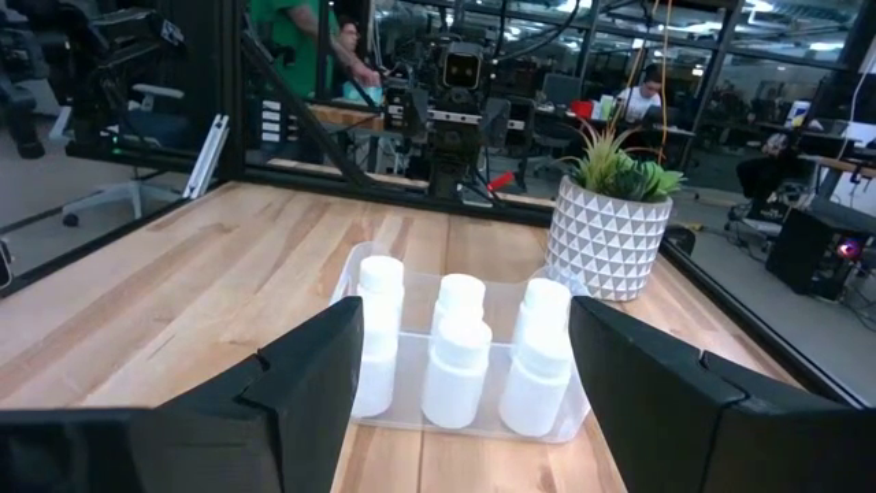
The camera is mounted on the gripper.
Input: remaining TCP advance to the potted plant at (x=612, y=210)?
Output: 0.38 metres
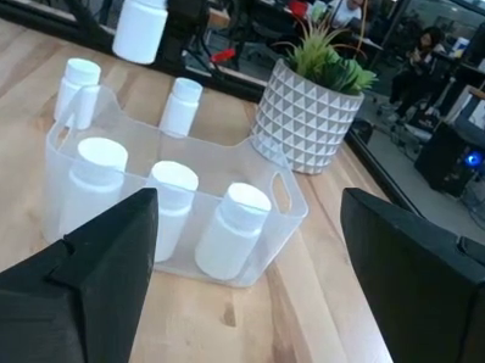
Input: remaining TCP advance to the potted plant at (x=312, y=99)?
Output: 0.40 metres
